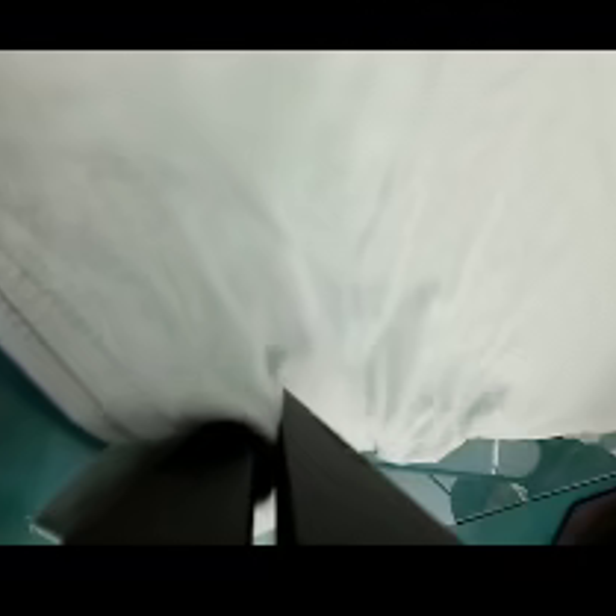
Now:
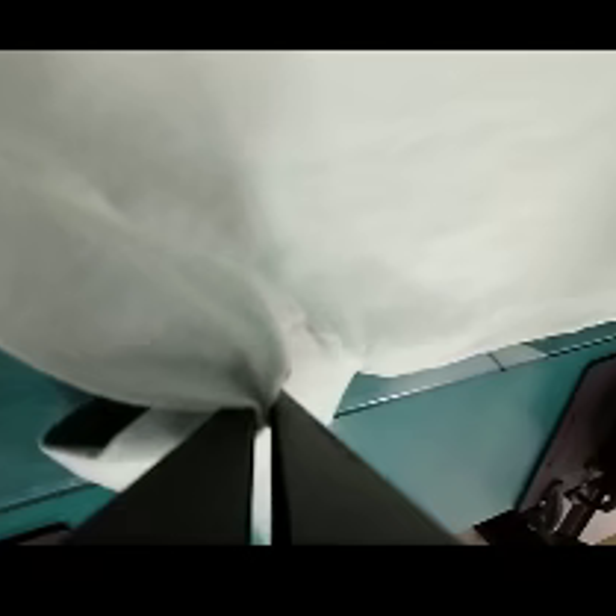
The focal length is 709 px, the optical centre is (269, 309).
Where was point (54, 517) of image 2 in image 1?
out of view
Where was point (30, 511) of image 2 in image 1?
out of view
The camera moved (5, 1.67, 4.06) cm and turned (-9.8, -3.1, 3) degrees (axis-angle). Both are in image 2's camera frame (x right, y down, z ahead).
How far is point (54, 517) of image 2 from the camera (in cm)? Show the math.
Match in image 1: out of view, so can't triangulate
Estimated depth ≈ 32.1 cm
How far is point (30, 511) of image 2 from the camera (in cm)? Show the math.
Match in image 1: out of view, so can't triangulate
Estimated depth ≈ 31.3 cm
